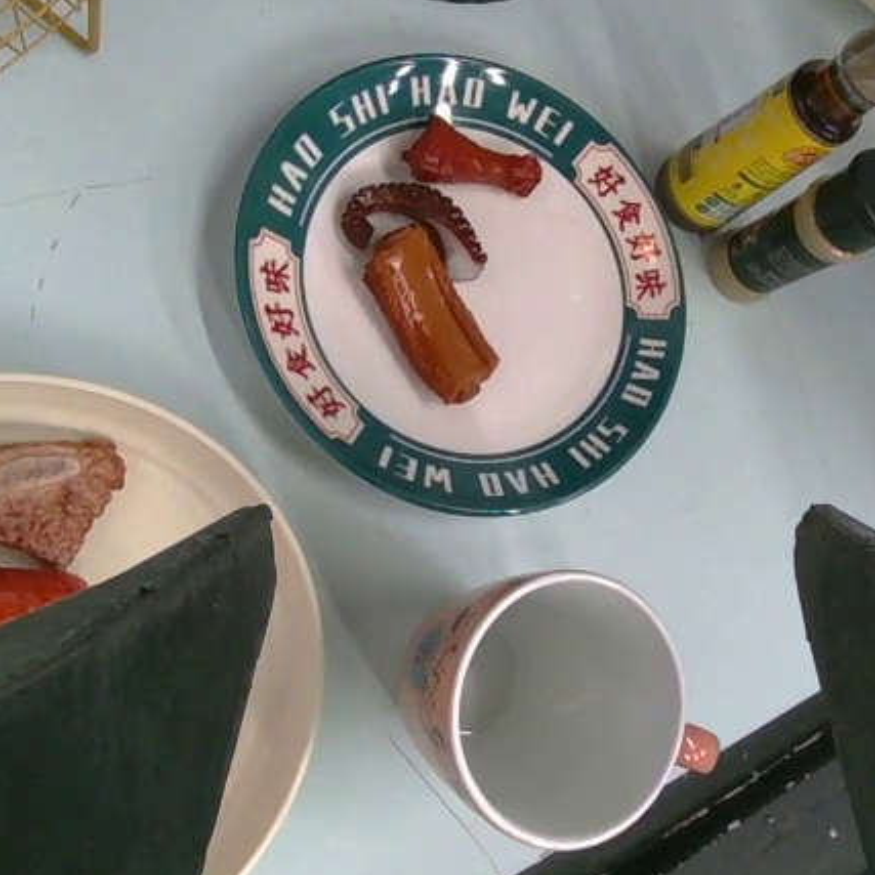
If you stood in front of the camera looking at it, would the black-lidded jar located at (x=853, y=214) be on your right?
No.
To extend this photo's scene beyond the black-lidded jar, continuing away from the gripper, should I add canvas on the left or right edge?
Right.
